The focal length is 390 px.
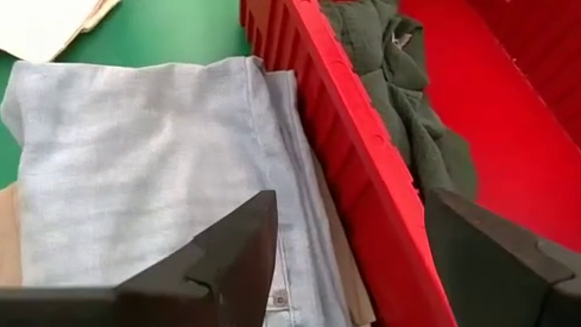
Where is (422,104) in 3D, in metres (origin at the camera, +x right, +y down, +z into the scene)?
(0.155, -0.070, 0.442)

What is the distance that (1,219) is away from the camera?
1.089ft

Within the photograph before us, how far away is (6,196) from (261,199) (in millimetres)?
333

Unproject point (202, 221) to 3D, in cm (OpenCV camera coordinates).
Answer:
(-6.9, 4.6, 31.0)

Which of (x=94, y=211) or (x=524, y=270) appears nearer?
(x=524, y=270)

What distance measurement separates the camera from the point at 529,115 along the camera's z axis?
1.752 ft

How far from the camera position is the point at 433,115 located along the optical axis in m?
0.431

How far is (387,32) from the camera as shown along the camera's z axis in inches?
18.27

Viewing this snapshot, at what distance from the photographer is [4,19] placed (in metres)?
0.454

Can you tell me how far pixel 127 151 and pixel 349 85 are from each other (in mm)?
190

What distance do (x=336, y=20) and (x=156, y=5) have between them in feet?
0.928

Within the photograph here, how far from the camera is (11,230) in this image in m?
0.328

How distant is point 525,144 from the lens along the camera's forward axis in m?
0.507

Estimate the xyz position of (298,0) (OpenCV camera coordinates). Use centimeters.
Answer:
(0.7, -12.3, 28.7)

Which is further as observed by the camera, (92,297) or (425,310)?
(425,310)

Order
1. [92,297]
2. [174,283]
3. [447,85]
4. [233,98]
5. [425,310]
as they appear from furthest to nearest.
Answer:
[447,85], [233,98], [425,310], [174,283], [92,297]

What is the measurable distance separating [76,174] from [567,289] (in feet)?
1.069

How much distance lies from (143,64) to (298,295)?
0.354m

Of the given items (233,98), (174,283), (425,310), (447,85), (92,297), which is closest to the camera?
(92,297)

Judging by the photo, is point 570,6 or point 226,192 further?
point 570,6

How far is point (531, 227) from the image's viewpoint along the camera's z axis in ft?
1.474

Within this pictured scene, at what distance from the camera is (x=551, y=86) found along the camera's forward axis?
531mm

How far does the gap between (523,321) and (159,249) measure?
273mm
